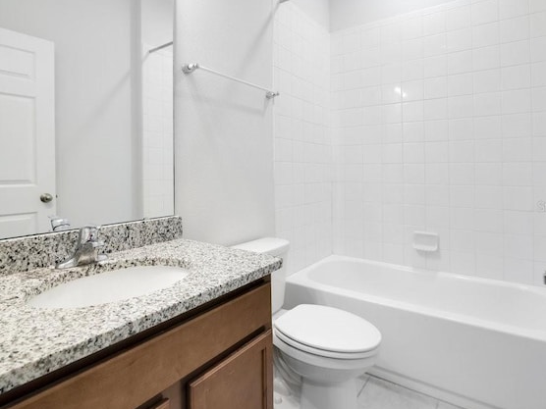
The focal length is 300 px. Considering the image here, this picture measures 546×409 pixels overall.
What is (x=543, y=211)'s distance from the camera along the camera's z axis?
1.79 meters

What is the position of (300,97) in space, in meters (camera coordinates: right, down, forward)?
(0.20, -0.75, 2.15)

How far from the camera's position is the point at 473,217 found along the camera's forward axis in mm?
1993

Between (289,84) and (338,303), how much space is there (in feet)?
4.70

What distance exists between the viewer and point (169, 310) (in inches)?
23.8

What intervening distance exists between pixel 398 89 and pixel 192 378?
227 centimetres

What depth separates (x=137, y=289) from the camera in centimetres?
93

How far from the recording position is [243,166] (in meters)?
1.65

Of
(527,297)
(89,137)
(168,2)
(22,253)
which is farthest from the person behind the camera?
(527,297)

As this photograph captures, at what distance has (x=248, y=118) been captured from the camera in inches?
65.8

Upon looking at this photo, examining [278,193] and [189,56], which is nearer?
[189,56]

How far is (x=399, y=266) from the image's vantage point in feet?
7.45

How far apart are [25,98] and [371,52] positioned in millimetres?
2228

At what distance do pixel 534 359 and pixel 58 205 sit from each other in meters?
1.93

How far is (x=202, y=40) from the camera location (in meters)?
1.40

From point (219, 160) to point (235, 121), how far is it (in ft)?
0.79

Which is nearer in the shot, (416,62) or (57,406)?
(57,406)

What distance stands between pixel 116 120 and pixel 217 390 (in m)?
0.94

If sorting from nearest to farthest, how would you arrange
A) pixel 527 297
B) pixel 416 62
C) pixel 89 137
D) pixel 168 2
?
pixel 89 137 < pixel 168 2 < pixel 527 297 < pixel 416 62

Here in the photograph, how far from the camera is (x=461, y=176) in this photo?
6.63ft

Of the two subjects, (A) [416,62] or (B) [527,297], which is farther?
(A) [416,62]

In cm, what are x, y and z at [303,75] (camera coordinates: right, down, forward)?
(22, -93, 218)

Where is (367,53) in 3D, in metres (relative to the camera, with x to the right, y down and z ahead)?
(0.74, -1.17, 2.34)
